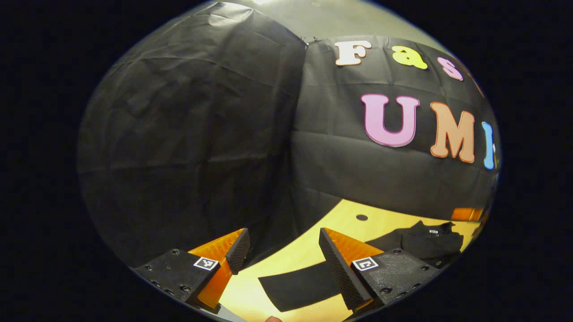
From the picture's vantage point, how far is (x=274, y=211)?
0.834 metres

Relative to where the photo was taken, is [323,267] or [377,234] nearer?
[323,267]

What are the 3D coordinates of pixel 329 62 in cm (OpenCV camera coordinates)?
(28.4, -74.7, 67.6)

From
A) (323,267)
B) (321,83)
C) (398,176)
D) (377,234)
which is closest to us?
(323,267)

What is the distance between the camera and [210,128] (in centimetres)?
44.6

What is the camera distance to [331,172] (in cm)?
72.3

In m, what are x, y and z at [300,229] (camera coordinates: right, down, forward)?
(0.093, 0.520, 0.864)

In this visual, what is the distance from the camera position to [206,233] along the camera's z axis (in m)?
0.469

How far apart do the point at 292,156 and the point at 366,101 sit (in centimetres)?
56.8

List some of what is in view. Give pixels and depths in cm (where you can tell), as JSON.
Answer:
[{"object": "flat black sleeve", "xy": [297, 289]}, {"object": "black cloth wall", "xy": [201, 143], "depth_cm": 43.0}, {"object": "garment", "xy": [429, 241]}]

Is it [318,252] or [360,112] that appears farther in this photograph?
[360,112]

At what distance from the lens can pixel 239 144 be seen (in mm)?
566

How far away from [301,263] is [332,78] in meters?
0.992

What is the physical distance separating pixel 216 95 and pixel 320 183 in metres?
0.697

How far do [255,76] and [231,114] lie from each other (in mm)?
249

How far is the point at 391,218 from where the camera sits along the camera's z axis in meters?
0.446

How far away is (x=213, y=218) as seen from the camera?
50.2 cm

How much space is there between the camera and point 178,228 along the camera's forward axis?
1.233 feet
